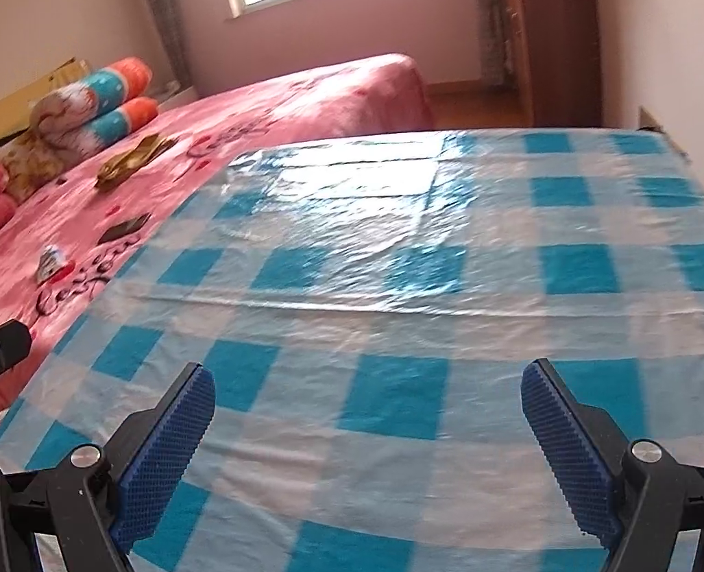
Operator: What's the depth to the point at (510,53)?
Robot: The camera is 2.14 m from the point at (510,53).
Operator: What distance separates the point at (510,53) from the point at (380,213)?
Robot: Around 2.38 m.
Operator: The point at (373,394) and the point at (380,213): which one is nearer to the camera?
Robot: The point at (373,394).
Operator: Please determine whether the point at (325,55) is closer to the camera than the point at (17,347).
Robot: No.
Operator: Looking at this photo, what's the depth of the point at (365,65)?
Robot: The point at (365,65) sits about 1.53 m away.
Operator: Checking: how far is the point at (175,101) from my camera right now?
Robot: Maybe 2.52 m.
